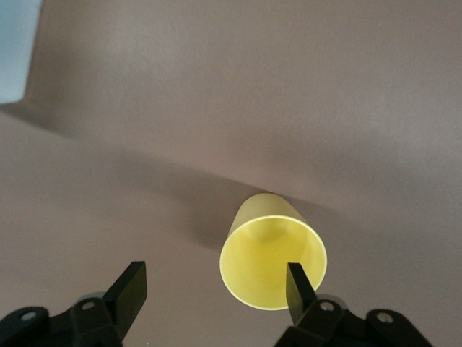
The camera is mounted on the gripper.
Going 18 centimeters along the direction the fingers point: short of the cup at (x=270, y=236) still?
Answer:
Nope
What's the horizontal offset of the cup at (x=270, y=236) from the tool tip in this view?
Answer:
About 46 millimeters right, I think.
